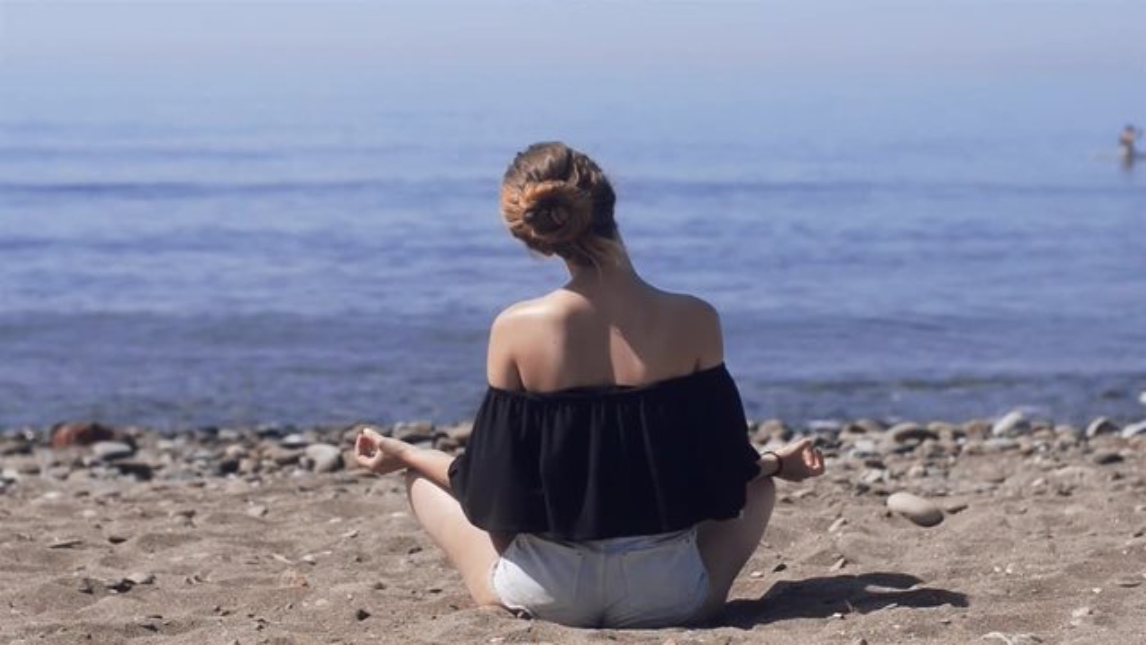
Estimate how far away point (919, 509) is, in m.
7.105
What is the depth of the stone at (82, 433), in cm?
1148.4
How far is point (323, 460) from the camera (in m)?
9.594
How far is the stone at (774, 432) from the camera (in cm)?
1128.1
